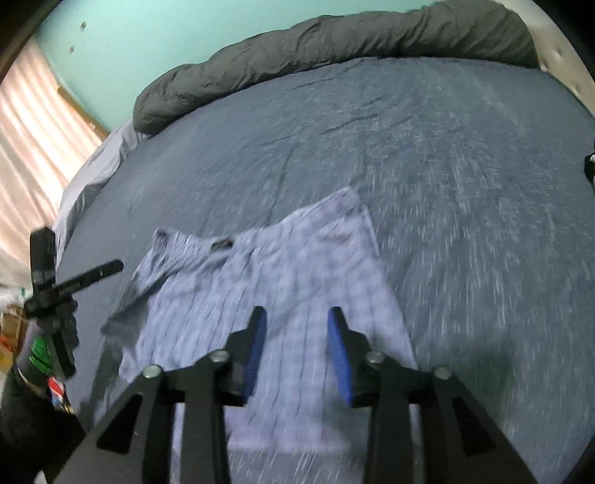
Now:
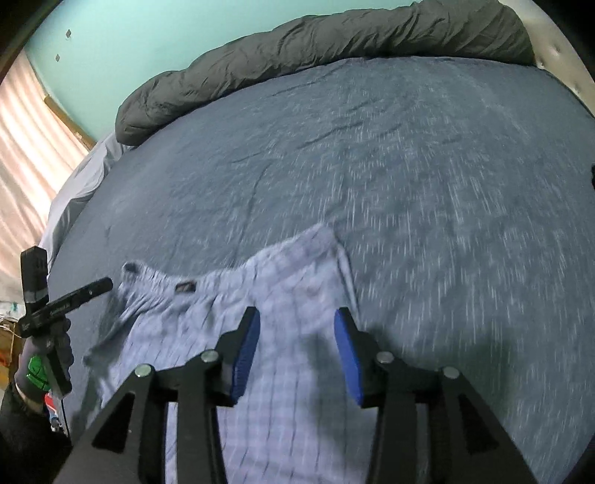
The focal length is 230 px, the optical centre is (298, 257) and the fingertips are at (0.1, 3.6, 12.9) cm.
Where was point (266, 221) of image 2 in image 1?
[298, 190]
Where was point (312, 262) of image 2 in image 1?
[343, 216]
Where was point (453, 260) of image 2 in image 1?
[456, 220]
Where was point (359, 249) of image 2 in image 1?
[379, 210]
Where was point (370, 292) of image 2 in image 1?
[389, 243]
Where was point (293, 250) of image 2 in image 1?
[327, 205]
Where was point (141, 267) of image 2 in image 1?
[173, 233]
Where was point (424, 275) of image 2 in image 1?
[433, 232]
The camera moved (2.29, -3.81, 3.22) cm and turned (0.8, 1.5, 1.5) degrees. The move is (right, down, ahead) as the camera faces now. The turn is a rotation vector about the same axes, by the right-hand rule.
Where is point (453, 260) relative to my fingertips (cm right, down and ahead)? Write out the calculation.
In image 1: (456, 220)
Lens distortion: too large to triangulate
Estimated depth ≈ 14.4 cm
Right of the camera ≈ 11.6 cm
Down from the camera ≈ 0.2 cm
From the fingertips = (right, down, depth) − fingertips = (11.6, 0.2, 14.4) − (0.1, 3.6, 12.9) = (11.5, -3.4, 1.5) cm
Between the fingers? no
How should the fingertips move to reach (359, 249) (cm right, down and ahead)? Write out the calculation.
In image 1: (379, 210)
Lens distortion: too large to triangulate
Estimated depth ≈ 17.8 cm
Right of the camera = (x − centre x) × depth / focal length = (359 − 298) × 17.8 / 230 = 4.7 cm
Down from the camera = (y − centre y) × depth / focal length = (249 − 257) × 17.8 / 230 = -0.6 cm
From the fingertips = (right, down, depth) − fingertips = (4.7, -0.6, 17.8) − (0.1, 3.6, 12.9) = (4.6, -4.2, 4.9) cm
Between the fingers? no
